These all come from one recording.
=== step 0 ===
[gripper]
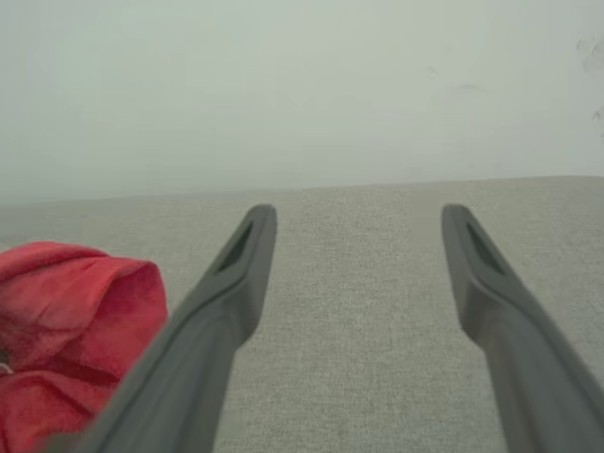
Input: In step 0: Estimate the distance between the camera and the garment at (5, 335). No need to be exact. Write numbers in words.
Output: twenty-one centimetres
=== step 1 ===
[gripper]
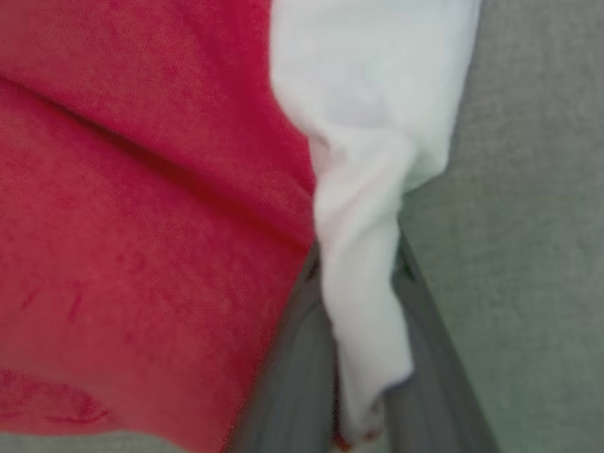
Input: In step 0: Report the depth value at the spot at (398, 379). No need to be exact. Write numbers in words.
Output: twenty-five centimetres
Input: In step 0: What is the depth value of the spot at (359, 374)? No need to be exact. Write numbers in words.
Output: twenty-six centimetres
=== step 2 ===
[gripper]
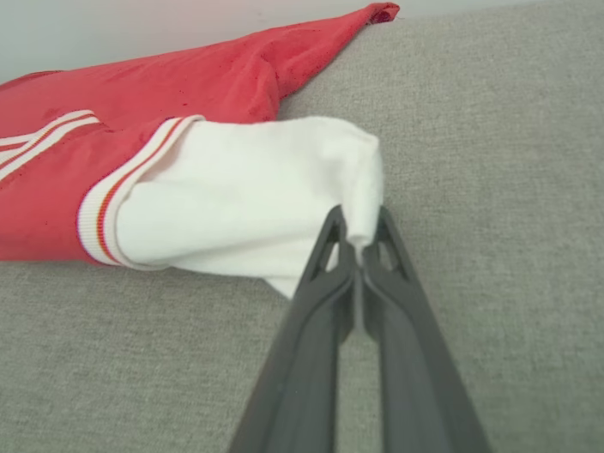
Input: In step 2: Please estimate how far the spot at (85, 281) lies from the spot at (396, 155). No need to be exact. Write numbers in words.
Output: fifteen centimetres
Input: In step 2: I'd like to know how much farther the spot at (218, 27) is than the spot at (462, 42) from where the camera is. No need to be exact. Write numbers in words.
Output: twenty-four centimetres
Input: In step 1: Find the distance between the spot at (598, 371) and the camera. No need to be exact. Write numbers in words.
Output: ten centimetres
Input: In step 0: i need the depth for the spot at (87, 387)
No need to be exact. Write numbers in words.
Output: twenty-two centimetres
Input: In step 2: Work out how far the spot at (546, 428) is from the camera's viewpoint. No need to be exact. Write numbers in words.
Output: twelve centimetres
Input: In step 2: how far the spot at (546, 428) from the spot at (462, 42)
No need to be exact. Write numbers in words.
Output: twenty-one centimetres
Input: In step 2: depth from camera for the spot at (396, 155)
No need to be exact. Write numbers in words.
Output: nineteen centimetres
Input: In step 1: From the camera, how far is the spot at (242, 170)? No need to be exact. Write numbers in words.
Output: ten centimetres
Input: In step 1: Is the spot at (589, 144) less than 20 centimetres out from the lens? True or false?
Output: true
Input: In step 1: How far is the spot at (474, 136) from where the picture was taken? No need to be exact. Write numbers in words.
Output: ten centimetres
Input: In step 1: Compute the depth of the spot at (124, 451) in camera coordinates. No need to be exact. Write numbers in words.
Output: twelve centimetres
